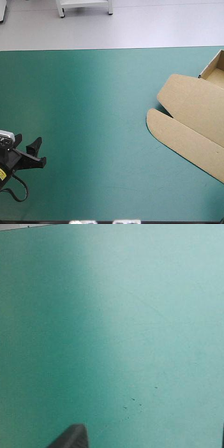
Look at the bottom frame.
Is the gap between the fingertips and the teal-green cover at pixel 154,319 smaller than 600 mm?
Answer: Yes
